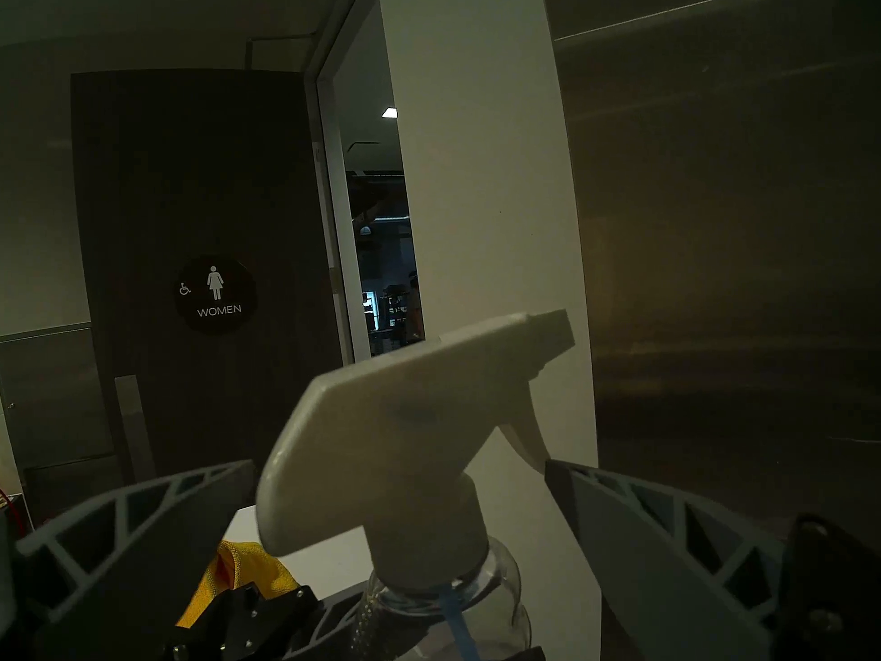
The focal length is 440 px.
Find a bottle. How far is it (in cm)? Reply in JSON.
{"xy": [441, 611], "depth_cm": 10.5}
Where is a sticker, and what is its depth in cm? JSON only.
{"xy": [213, 292], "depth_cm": 162.6}
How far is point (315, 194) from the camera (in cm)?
180.1
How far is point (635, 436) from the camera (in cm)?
20.4
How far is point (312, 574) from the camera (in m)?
0.631
